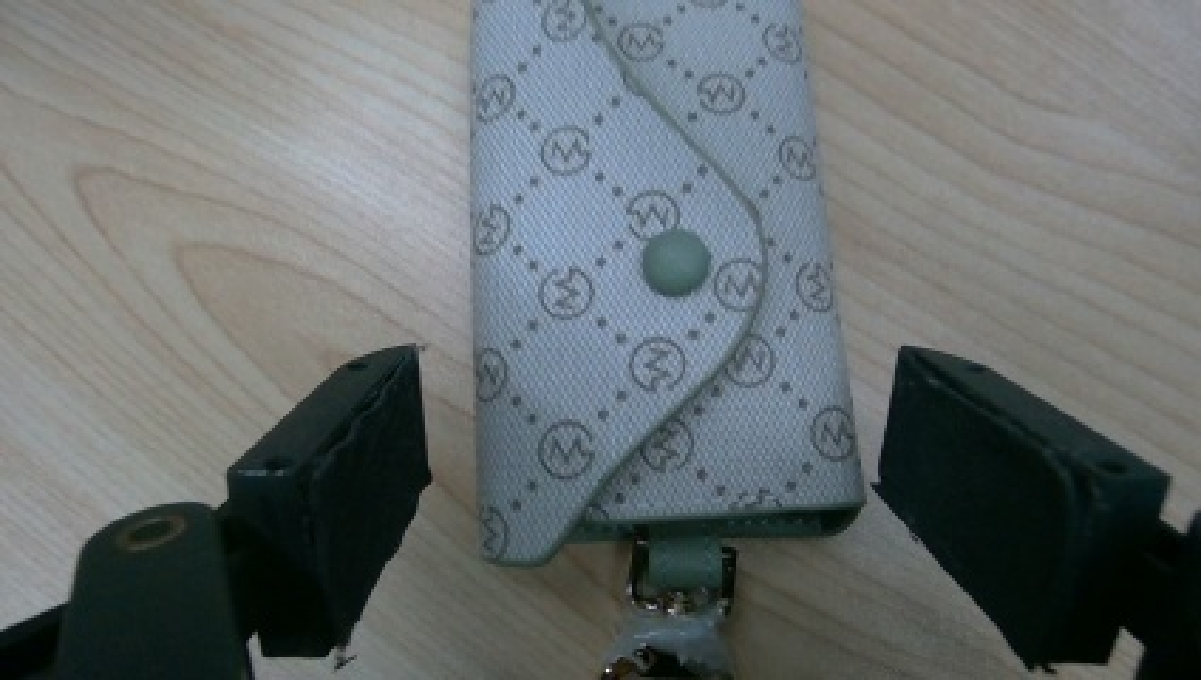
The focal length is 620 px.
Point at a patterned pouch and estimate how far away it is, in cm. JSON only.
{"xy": [658, 270], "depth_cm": 9.4}
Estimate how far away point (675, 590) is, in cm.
10.0
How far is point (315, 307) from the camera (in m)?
0.122
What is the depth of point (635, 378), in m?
0.092
